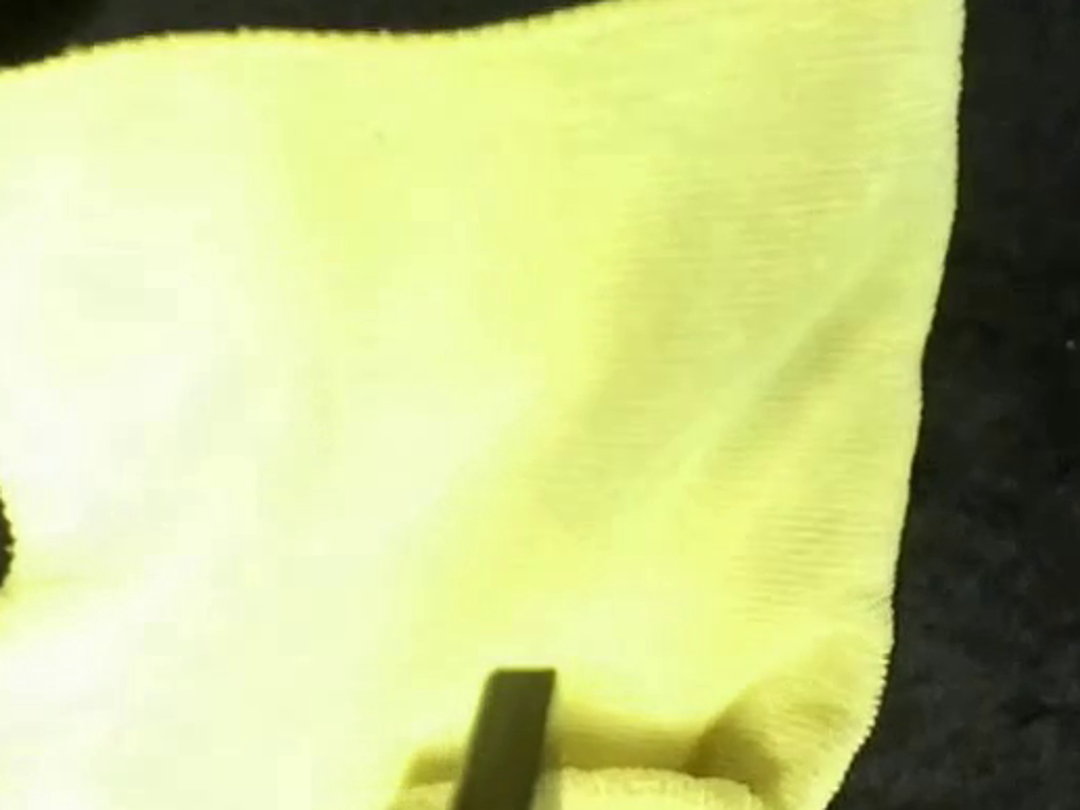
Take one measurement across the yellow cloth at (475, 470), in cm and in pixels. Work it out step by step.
Physical size ≈ 13.9 cm
Opposite edges: (4, 515), (915, 429)
Size in the image = √((915 - 4)² + (515 - 429)²) = 915 px
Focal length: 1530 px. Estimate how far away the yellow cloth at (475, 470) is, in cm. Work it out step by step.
Distance from the camera = focal length × physical size / size in the image = 1530 × 13.9 / 915 = 23.2 cm
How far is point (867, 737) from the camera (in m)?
0.266
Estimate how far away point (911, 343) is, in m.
0.224
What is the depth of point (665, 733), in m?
0.251
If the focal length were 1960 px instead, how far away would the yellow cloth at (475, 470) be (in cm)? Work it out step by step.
Distance from the camera = focal length × physical size / size in the image = 1960 × 13.9 / 915 = 29.8 cm
